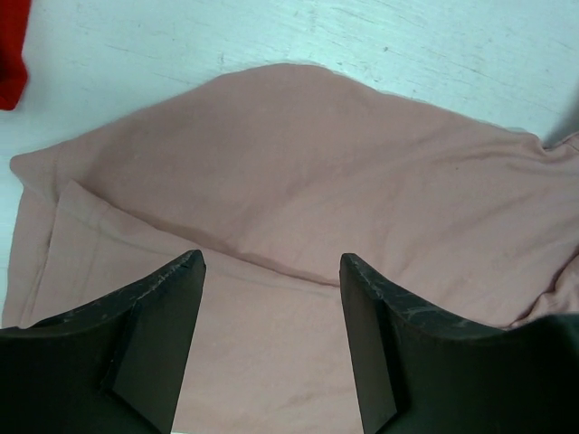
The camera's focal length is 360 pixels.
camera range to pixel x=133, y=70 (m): 0.22
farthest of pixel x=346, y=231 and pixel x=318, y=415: pixel x=318, y=415
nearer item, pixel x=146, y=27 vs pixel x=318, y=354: pixel x=146, y=27
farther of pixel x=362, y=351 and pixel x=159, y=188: pixel x=159, y=188
